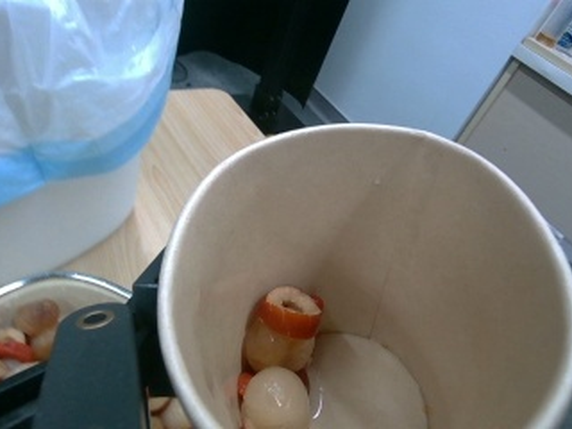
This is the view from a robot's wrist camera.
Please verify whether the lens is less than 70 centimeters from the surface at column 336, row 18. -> Nope
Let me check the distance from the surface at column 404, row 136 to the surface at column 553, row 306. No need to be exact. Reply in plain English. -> The distance of the surface at column 404, row 136 from the surface at column 553, row 306 is about 5 centimeters.
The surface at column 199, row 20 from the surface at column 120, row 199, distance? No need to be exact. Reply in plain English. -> The surface at column 199, row 20 and the surface at column 120, row 199 are 146 centimeters apart.
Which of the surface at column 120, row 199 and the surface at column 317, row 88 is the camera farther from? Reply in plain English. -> Of the surface at column 120, row 199 and the surface at column 317, row 88, the one sitting further away is the surface at column 317, row 88.
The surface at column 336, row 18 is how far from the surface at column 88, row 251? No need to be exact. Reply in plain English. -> A string stretched from the surface at column 88, row 251 to the surface at column 336, row 18 would measure 130 centimeters.
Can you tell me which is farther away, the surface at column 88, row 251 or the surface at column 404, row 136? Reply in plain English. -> Seen from the camera, of the surface at column 88, row 251 and the surface at column 404, row 136 the further one is the surface at column 88, row 251.
